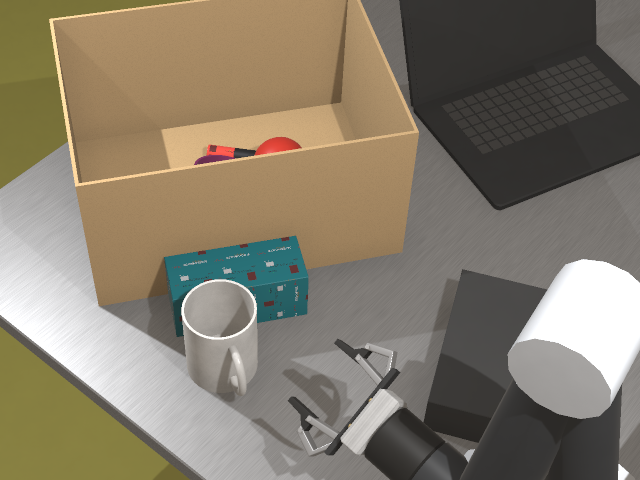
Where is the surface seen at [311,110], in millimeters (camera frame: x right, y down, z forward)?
(-13, -191, 1635)

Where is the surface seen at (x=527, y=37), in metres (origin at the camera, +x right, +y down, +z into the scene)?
(0.314, -0.307, 1.679)

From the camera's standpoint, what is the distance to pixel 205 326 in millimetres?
1344

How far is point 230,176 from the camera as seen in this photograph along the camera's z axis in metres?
1.276

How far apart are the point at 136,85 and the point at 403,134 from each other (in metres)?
0.428

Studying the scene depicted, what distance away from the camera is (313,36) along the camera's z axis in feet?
5.050

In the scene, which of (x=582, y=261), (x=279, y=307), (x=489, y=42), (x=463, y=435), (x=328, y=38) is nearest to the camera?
(x=582, y=261)

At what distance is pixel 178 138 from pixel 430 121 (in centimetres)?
36.6

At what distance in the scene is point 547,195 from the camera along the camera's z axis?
1544 mm

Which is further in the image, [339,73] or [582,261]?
[339,73]

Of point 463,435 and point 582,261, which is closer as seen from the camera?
point 582,261

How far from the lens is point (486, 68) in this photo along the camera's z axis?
5.469 feet

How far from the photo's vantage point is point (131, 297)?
1.396 meters

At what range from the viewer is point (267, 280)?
1.332 metres

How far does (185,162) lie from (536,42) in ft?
1.869

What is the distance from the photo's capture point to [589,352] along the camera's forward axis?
2.787ft

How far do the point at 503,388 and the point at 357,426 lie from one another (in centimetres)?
21.6
